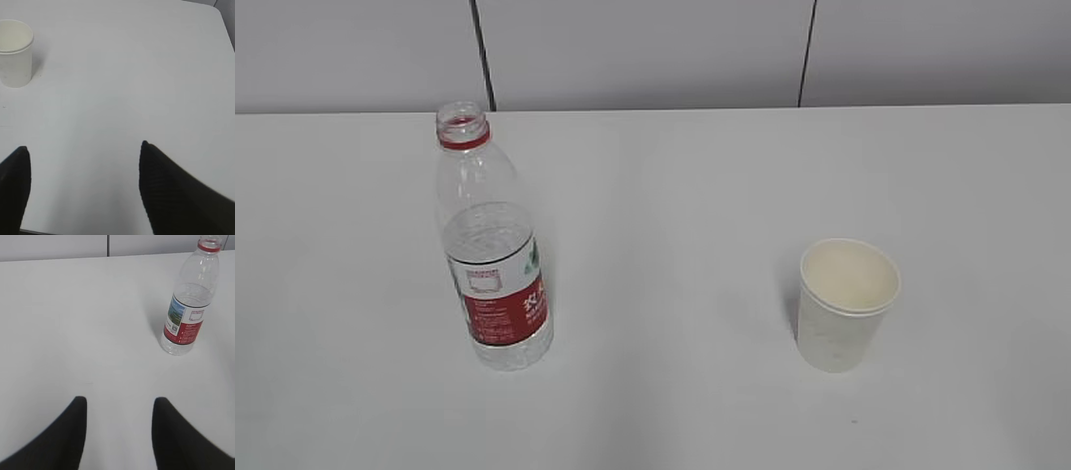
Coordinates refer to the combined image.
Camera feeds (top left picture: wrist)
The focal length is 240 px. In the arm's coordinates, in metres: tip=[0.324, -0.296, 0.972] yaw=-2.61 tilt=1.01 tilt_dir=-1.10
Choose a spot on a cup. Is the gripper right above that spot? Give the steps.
Cup: pixel (10, 52)
Spot straight below the gripper: (66, 222)
Gap right in the image ≈ -0.089 m
Gap up in the image ≈ 0.207 m
Image right, in the arm's axes = (cos(yaw), sin(yaw)) = (cos(-2.61), sin(-2.61)) = (-0.862, -0.507)
Image up, in the arm's axes = (-sin(yaw), cos(yaw)) = (0.507, -0.862)
Move = gap right × image right + gap up × image up = -0.089 × (-0.862, -0.507) + 0.207 × (0.507, -0.862) = (0.182, -0.133) m
Target = tip + move = (0.324, -0.296) + (0.182, -0.133) = (0.506, -0.429) m
Distance to move = √(0.182² + (-0.133)²) = 0.225 m
Lined up (within 0.02 m)? 0.225 ≥ 0.02, so no
